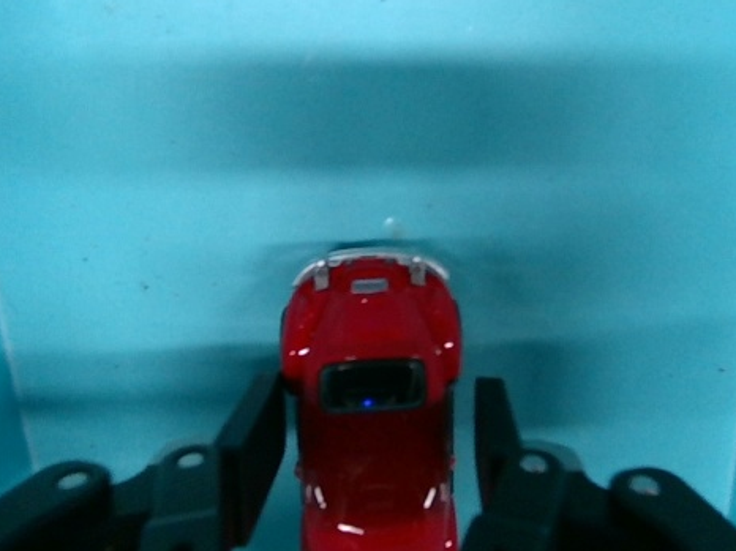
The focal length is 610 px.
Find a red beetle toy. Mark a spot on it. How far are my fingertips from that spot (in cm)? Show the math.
Where the fingertips would meet: at (382, 411), depth ≈ 16.4 cm
Red beetle toy: at (371, 324), depth ≈ 14.7 cm
Forward = object depth - fingertip depth = 14.7 - 16.4 = -1.7 cm
Right of the fingertips ≈ -0.1 cm
Down from the fingertips ≈ -2.7 cm
Straight-line distance = √(forward² + right² + down²) = √((-1.7)² + (-0.1)² + (-2.7)²) = 3.2 cm
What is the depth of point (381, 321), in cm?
14.8
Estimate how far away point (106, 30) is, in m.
0.152
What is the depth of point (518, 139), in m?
0.170
